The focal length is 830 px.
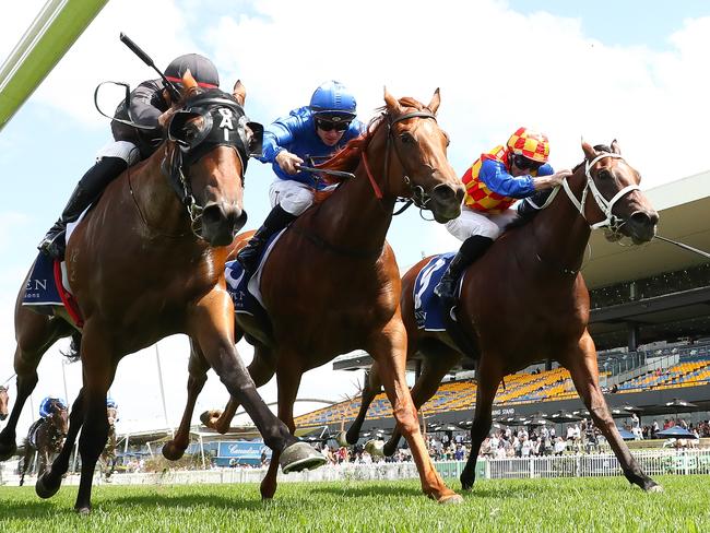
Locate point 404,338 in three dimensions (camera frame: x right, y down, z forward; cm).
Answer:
(36, 53, 608)

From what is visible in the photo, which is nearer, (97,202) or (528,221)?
(97,202)

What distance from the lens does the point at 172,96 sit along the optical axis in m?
5.54

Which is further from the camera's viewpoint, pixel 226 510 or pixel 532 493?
pixel 532 493

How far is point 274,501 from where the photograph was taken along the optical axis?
19.6ft

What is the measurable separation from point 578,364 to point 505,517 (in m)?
3.16

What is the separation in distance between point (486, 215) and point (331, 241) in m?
3.08

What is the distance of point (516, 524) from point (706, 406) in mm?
33340

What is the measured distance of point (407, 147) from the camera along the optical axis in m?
5.63

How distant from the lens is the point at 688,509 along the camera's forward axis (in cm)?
480

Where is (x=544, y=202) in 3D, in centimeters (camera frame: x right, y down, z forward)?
(181, -61, 789)

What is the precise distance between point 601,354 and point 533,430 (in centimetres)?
583

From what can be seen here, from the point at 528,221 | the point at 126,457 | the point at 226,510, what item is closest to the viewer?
the point at 226,510

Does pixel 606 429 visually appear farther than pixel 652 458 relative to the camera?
No

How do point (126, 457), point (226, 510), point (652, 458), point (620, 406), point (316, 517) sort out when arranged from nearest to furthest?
point (316, 517) → point (226, 510) → point (652, 458) → point (620, 406) → point (126, 457)

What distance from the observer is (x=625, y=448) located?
22.1 feet

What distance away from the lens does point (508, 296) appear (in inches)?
297

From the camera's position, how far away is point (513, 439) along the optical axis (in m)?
33.2

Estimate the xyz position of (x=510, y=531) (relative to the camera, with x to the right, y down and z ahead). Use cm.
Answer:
(67, 114, 357)

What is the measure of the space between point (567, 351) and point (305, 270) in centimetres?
256

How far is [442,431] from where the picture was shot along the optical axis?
44000 mm

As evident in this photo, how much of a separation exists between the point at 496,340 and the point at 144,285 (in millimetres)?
3589

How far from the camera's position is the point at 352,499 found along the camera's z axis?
636 centimetres
